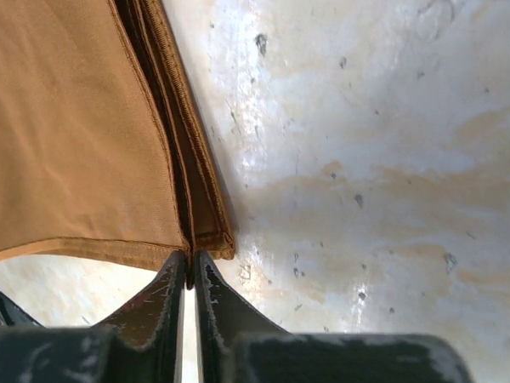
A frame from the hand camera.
- Exercise: find the lateral displacement from the fingertips to the cloth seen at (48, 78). (in centimetres) Use signs: + is left.
= 7.2
- How far is the cloth in front of your fingers, counting only the direction they point in centimetres?
= 8.6
